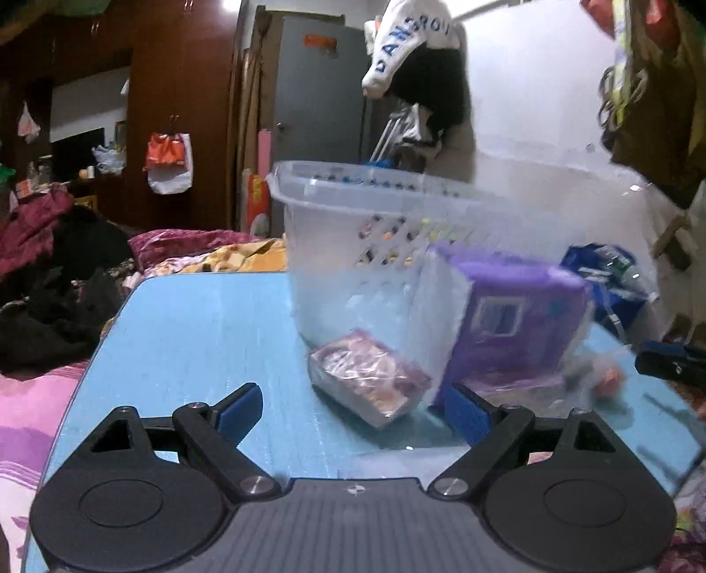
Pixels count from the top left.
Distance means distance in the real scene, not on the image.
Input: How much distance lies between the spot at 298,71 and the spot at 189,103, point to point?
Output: About 88.0cm.
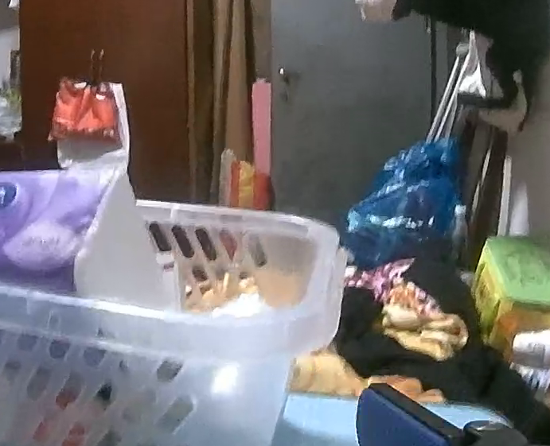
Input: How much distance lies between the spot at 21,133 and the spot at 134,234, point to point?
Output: About 255.2cm.
